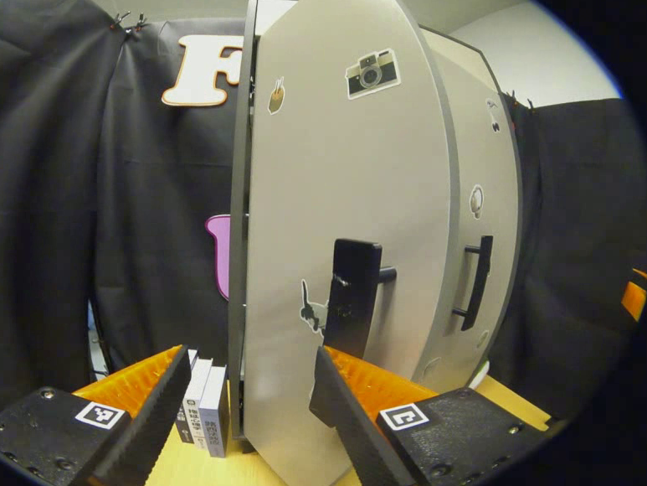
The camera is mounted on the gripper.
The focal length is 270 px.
**How far from the camera would you say the spot at pixel <75, 316> is? I need it in cm. Number only.**
38.4

**How far from the camera would you say the spot at pixel <81, 72> is? I need it in cm. Number only.**
29.8

**How far from the camera would you say the spot at pixel <286, 140> is? I need it in cm. Number only.**
24.6

